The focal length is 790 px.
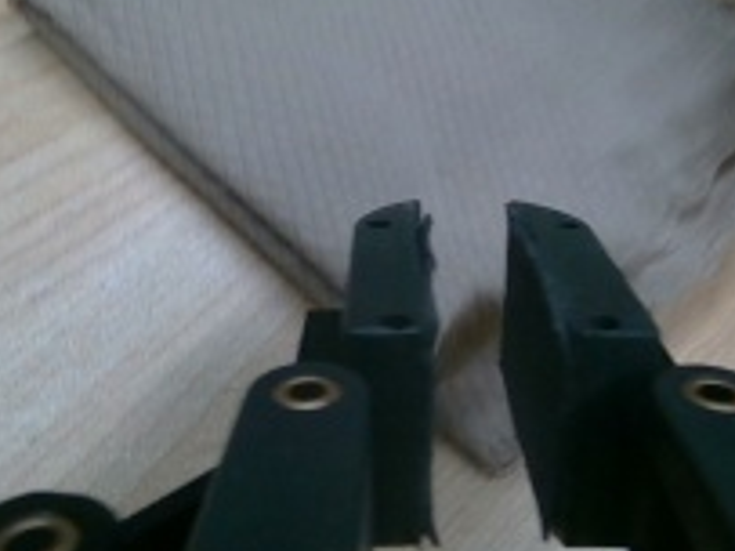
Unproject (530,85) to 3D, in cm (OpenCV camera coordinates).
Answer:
(3.5, -4.1, 16.6)

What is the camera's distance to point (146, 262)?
13.4 cm

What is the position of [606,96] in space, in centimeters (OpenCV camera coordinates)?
(5.2, -3.9, 16.9)

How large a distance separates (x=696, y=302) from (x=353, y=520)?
113 mm

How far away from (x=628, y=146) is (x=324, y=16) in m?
0.070

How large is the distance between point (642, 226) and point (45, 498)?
0.409 feet

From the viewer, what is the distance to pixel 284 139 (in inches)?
5.81

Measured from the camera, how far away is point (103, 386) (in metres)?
0.123

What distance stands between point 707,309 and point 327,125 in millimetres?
81

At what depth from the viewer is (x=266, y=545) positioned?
0.181 feet

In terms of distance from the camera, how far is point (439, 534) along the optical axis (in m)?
0.122

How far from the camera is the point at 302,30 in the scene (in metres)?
0.159

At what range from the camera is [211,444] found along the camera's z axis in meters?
0.122

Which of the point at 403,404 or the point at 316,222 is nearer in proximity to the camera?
the point at 403,404

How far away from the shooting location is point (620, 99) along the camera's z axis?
0.169 meters

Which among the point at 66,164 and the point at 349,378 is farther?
the point at 66,164

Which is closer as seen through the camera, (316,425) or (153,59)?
(316,425)
